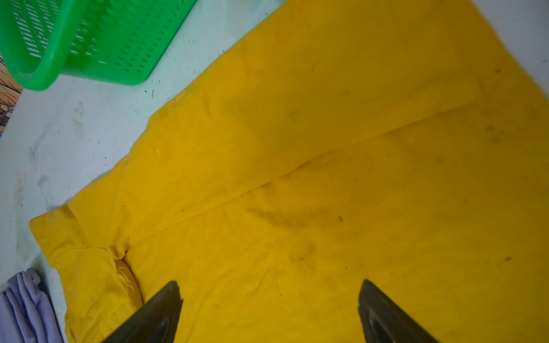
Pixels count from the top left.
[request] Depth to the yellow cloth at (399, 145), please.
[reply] approx. 5.5 inches
